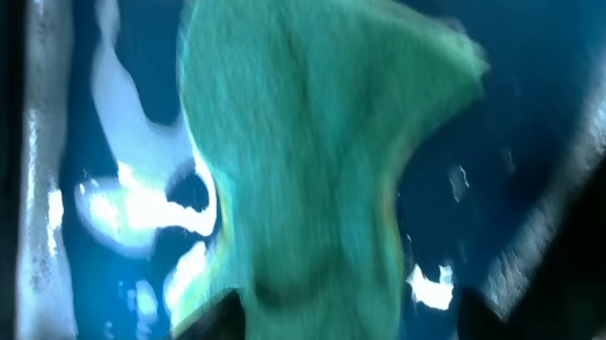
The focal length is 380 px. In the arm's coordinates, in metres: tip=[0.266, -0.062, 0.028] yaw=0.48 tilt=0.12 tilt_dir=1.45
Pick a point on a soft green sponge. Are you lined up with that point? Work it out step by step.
Soft green sponge: pixel (316, 175)
Where the gripper would land: (343, 257)
Gap right in the image ≈ -0.008 m
Gap up in the image ≈ 0.027 m
Image right, in the arm's axes = (cos(yaw), sin(yaw)) = (cos(0.48), sin(0.48)) = (0.887, 0.462)
Image up, in the arm's axes = (-sin(yaw), cos(yaw)) = (-0.462, 0.887)
Move = gap right · image right + gap up · image up = -0.008 · (0.887, 0.462) + 0.027 · (-0.462, 0.887) = (-0.020, 0.020) m
Goal = tip + move = (0.266, -0.062) + (-0.020, 0.020) = (0.246, -0.042) m
Length of the move = √((-0.020)² + 0.020²) = 0.028 m
Lined up (within 0.02 m)? 0.028 ≥ 0.02, so no
